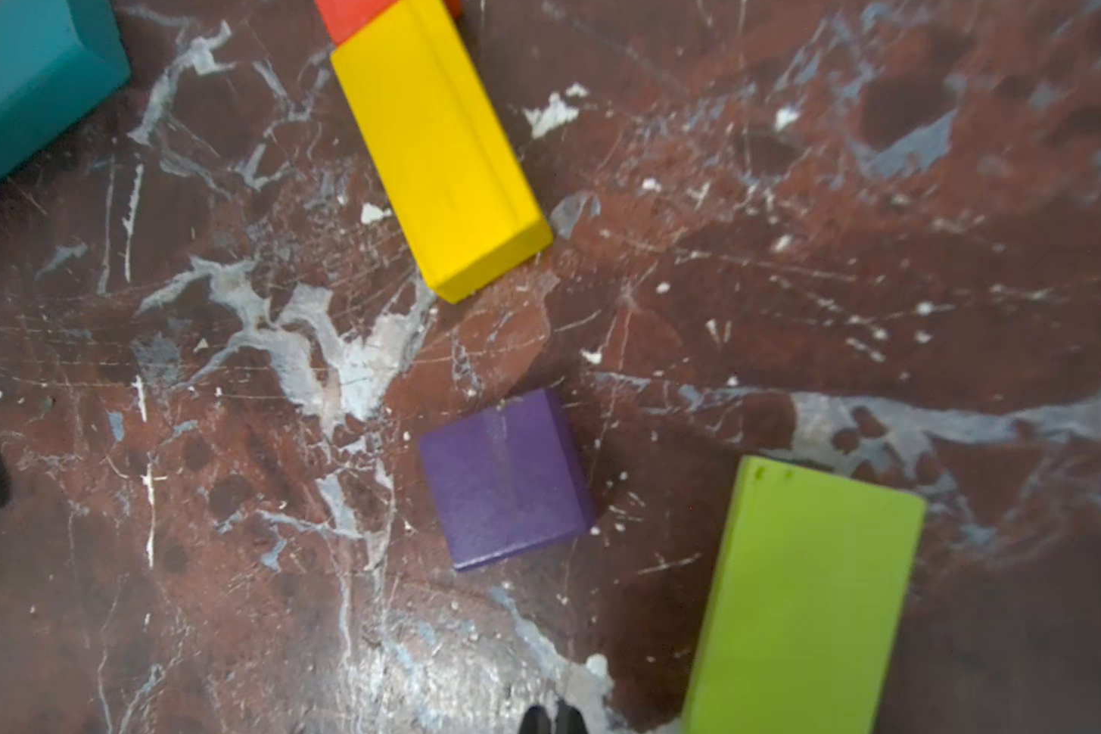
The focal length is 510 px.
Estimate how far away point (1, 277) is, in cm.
16.2
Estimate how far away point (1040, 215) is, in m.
0.098
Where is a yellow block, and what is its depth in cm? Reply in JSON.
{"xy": [456, 188], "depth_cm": 11.1}
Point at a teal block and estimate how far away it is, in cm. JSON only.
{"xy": [32, 64], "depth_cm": 14.0}
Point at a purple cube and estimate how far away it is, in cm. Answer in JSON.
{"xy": [502, 468], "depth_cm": 10.7}
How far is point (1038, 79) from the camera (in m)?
0.098
